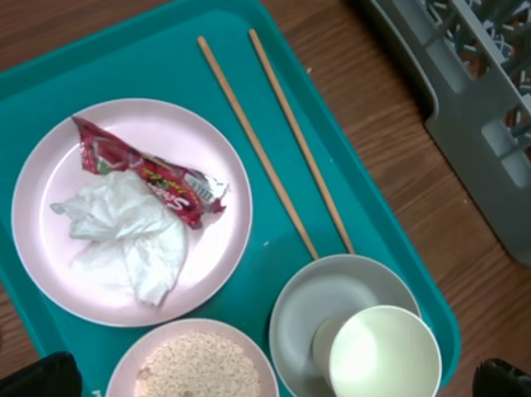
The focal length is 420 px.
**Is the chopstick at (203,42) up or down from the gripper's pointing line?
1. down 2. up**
2.

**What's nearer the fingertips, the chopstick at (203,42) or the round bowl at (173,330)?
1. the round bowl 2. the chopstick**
1.

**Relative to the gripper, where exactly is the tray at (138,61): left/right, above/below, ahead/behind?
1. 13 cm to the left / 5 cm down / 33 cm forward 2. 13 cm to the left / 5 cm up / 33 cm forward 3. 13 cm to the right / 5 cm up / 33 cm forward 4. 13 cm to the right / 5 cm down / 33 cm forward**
2.

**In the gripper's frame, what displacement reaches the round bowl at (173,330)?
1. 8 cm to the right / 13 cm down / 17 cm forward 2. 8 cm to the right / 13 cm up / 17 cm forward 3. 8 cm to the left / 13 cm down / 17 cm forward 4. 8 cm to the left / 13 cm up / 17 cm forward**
3.

